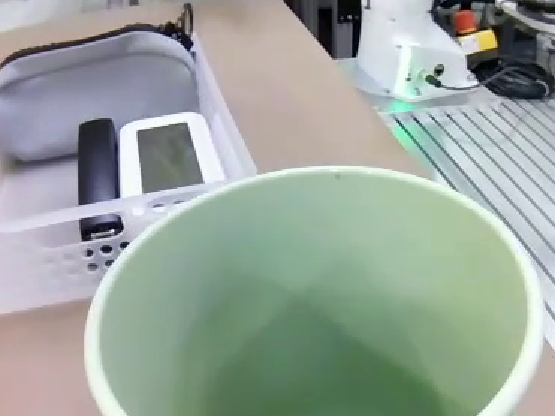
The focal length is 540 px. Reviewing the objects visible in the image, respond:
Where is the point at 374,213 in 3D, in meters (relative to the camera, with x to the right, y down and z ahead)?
(0.021, 0.001, 0.118)

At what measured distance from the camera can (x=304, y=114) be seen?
0.535 m

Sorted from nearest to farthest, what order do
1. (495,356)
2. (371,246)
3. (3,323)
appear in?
(495,356) → (371,246) → (3,323)

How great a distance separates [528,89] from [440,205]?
91.8cm

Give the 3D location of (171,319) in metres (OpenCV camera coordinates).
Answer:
(-0.023, 0.024, 0.113)

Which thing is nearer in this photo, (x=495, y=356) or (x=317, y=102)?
(x=495, y=356)

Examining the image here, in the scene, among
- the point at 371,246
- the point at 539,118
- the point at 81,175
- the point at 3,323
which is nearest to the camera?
the point at 371,246

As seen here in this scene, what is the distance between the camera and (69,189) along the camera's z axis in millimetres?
442

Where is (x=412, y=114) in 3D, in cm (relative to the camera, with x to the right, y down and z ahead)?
(21.0, -14.8, 82.5)

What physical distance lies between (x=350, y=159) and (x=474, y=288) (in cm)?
36.6

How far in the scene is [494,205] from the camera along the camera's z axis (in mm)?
643

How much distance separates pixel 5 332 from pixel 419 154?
0.581 meters

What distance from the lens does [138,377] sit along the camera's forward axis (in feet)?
0.322

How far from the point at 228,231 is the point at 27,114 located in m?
0.399

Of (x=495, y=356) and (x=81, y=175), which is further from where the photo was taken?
(x=81, y=175)

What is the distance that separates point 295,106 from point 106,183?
0.810 ft

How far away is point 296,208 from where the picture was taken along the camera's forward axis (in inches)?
4.78

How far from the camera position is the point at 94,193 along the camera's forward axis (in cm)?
35.7

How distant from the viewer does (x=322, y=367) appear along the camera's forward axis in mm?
142

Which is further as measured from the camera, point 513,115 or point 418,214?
point 513,115

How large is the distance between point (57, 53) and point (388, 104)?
55.6cm

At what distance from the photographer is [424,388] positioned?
5.15 inches

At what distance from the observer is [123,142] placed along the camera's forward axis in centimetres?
39.2
